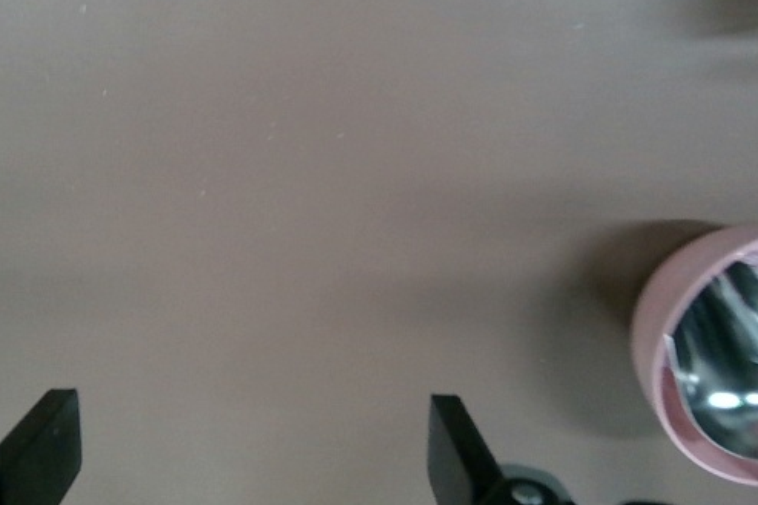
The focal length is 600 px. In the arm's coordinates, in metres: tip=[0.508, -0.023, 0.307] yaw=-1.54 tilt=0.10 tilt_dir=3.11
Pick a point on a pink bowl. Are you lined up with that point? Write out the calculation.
Pink bowl: at (698, 261)
Going straight down, the gripper lands at: (282, 184)
Offset right in the picture ≈ 0.291 m
Offset up in the picture ≈ -0.046 m
Picture right, in the arm's axes = (cos(yaw), sin(yaw)) = (cos(-1.54), sin(-1.54)) = (0.031, -1.000)
Picture up, in the arm's axes = (-sin(yaw), cos(yaw)) = (1.000, 0.031)
Move = offset right * picture right + offset up * picture up = 0.291 * (0.031, -1.000) + (-0.046) * (1.000, 0.031) = (-0.037, -0.292) m
Goal = tip + move = (0.508, -0.023) + (-0.037, -0.292) = (0.471, -0.315) m
Length of the move = sqrt((-0.037)^2 + (-0.292)^2) = 0.294 m
Lined up (within 0.02 m)? 0.294 >= 0.02, so no
